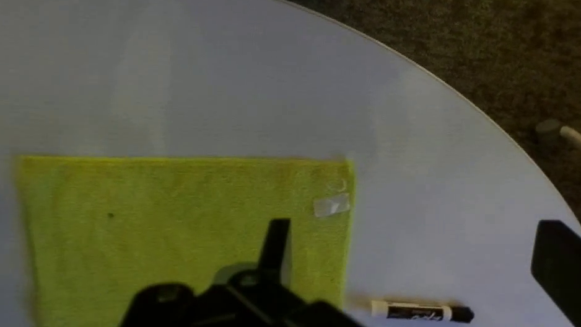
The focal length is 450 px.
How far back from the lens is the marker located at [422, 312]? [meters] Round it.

0.49m

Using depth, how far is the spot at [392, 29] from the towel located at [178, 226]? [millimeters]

897mm

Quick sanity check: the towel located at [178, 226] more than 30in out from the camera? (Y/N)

N

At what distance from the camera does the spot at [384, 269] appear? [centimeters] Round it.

48cm

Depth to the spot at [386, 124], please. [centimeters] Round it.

44cm

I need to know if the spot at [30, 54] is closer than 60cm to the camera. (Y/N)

Y

